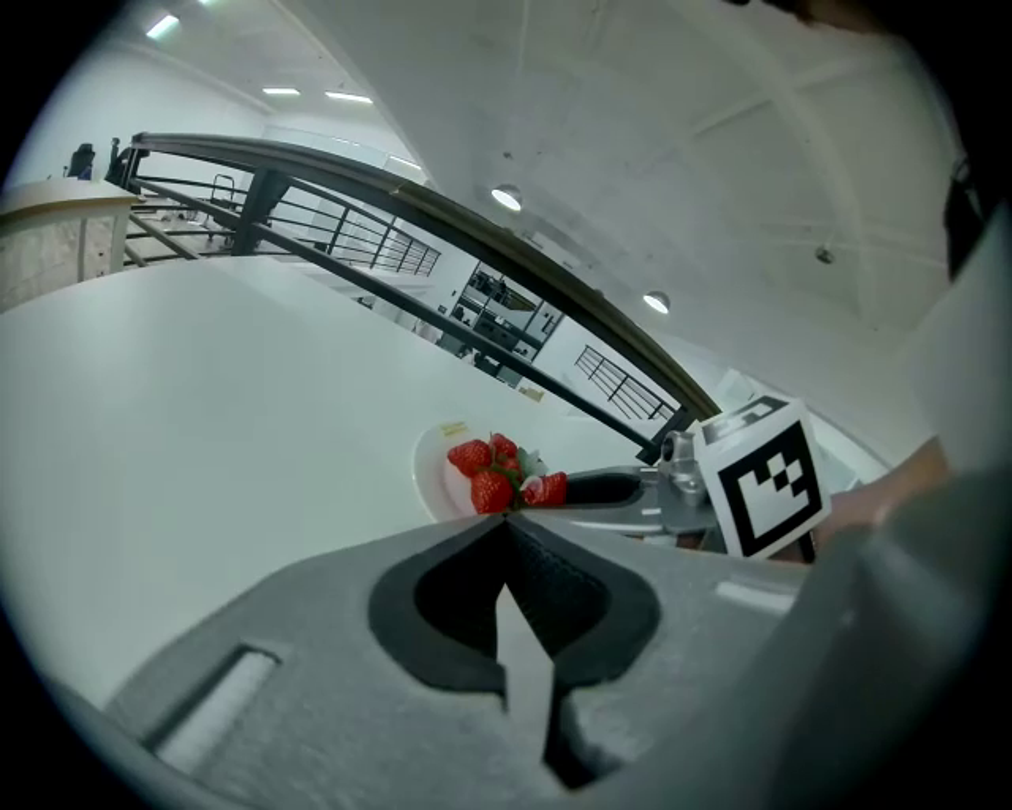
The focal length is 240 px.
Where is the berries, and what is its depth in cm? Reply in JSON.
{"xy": [483, 461], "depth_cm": 19.4}
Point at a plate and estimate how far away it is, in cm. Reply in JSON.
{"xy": [435, 467], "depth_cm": 19.0}
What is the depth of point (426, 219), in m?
0.408
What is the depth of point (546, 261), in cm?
45.6
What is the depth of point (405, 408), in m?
0.244
